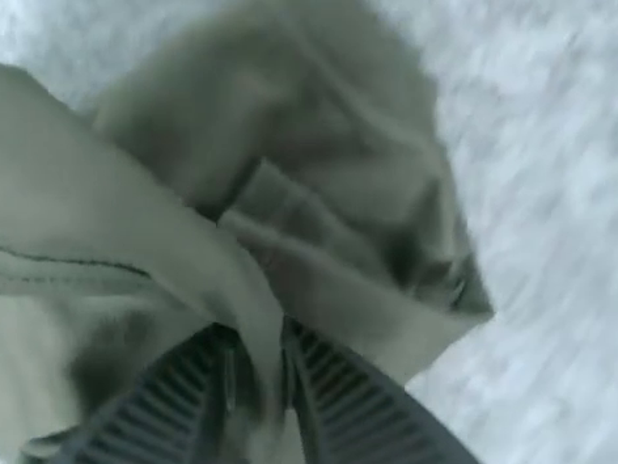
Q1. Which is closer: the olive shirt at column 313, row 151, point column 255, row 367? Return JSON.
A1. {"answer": "point column 255, row 367"}

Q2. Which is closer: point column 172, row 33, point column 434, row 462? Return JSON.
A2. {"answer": "point column 434, row 462"}

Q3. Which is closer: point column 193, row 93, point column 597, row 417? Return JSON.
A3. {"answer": "point column 193, row 93"}

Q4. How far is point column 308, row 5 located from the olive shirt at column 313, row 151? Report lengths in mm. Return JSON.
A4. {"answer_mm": 43}

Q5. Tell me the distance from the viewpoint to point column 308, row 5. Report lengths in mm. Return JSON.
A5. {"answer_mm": 177}

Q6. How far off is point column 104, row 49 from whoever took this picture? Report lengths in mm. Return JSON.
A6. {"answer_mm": 192}

